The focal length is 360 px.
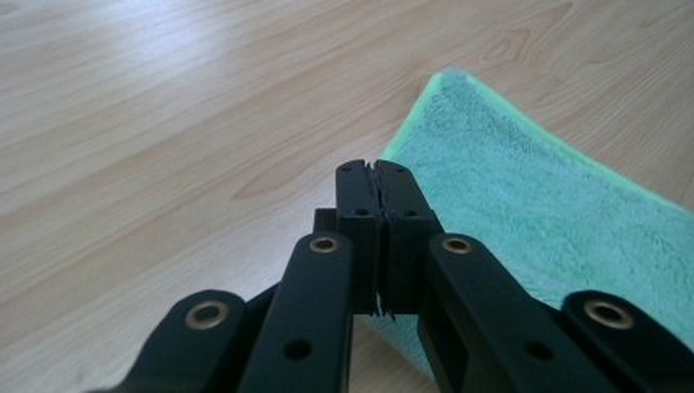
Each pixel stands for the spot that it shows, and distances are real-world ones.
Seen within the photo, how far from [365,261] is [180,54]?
0.180 meters

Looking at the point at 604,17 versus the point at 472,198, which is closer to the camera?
the point at 472,198

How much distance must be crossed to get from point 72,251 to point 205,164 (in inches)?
2.51

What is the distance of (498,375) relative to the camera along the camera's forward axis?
0.163 ft

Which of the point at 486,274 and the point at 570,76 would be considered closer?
the point at 486,274

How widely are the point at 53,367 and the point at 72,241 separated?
4.7cm

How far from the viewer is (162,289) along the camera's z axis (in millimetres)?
143

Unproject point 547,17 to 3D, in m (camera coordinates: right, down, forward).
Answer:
(0.162, -0.145, 0.285)

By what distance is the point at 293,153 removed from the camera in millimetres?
183

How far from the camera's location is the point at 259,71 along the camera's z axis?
0.673ft

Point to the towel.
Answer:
(558, 215)

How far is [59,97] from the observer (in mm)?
175

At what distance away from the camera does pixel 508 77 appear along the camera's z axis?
0.792 ft

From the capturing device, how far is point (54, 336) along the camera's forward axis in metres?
0.129

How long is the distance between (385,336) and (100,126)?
6.51 inches

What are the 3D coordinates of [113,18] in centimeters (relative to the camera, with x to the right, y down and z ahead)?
(-13.5, -10.3, 20.4)

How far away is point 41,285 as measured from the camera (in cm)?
13.6

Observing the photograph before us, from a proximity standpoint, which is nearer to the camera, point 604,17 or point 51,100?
point 51,100
